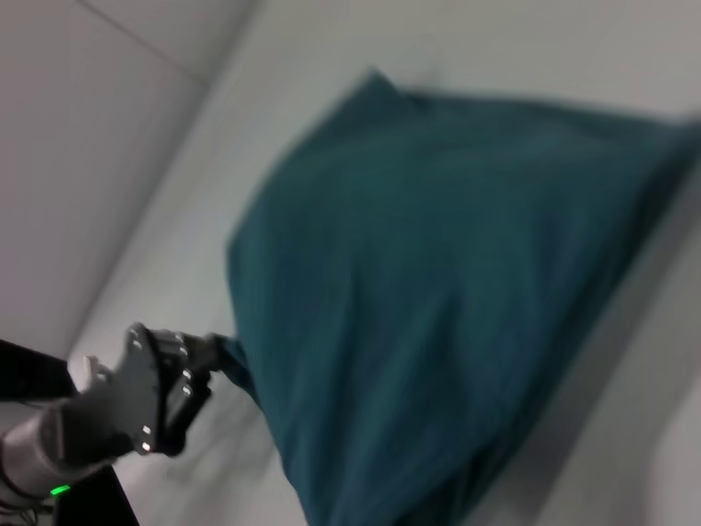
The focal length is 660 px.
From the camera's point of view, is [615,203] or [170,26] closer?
[615,203]

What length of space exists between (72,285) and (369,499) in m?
0.65

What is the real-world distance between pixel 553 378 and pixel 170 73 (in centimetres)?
71.5

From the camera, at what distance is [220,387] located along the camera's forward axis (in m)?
0.51

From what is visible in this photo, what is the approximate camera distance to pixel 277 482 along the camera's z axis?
0.40 m

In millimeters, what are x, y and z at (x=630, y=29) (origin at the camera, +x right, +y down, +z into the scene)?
(141, -122, 346)

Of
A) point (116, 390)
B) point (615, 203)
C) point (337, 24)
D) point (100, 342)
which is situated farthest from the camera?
point (100, 342)

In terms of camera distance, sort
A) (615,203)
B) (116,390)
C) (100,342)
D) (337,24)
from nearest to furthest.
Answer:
(615,203)
(116,390)
(337,24)
(100,342)

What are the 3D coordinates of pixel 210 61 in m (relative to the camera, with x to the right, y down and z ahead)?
(-0.189, -0.265, 0.866)

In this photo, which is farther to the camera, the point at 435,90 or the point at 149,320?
the point at 149,320

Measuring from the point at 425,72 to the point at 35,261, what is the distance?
543mm

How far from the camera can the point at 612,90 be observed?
13.22 inches

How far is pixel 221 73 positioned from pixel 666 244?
0.72 metres

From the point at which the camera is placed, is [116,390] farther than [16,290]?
No

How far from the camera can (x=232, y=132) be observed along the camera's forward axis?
0.73 m

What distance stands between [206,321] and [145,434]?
19.5 cm

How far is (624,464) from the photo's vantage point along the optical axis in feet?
0.81

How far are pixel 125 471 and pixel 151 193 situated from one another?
410 mm

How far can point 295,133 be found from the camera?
604mm

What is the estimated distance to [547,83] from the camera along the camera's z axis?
14.76 inches

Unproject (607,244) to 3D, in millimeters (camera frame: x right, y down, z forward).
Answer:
(100, -8, 267)

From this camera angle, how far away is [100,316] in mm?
797

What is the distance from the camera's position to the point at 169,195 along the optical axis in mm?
799
